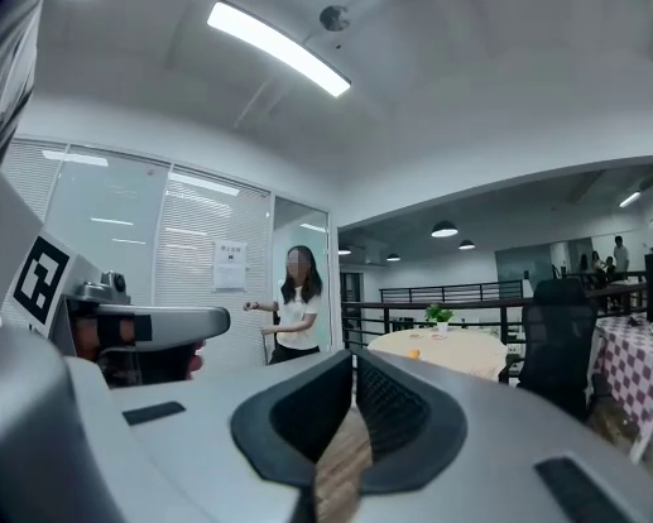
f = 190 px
The straight-line distance between the surface at (325, 322) and the surface at (459, 110) is 3.31 metres.
The picture puts the surface at (325, 322) at a depth of 2.65 metres.
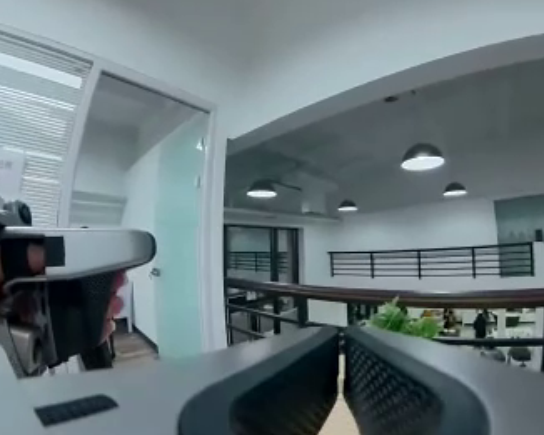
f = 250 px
The straight-line distance between the surface at (538, 7) and the surface at (428, 239) is 6.02 metres.
The picture puts the surface at (239, 52) at a depth of 2.23 metres.
